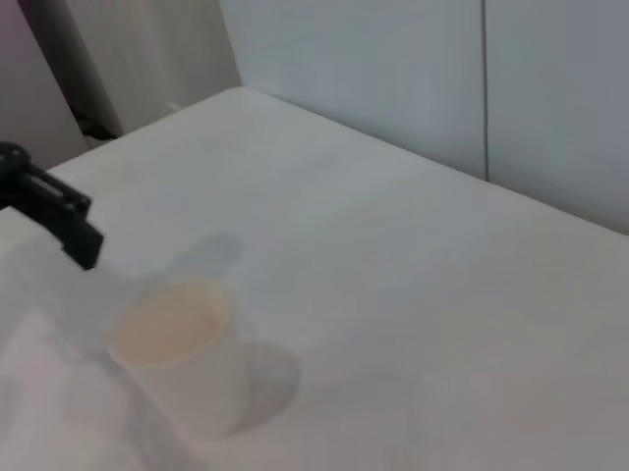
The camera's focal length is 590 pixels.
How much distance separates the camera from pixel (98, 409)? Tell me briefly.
Pixel (98, 409) lies at roughly 384 mm from the camera.

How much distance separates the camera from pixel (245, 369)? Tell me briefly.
Pixel (245, 369) lies at roughly 359 mm from the camera.

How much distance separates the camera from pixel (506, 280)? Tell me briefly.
Pixel (506, 280) lies at roughly 417 mm from the camera.

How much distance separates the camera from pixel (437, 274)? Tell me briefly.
Pixel (437, 274) lies at roughly 434 mm from the camera.

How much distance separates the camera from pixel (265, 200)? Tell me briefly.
Pixel (265, 200) lies at roughly 553 mm from the camera.

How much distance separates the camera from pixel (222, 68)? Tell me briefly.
Pixel (222, 68) lies at roughly 1060 mm from the camera.

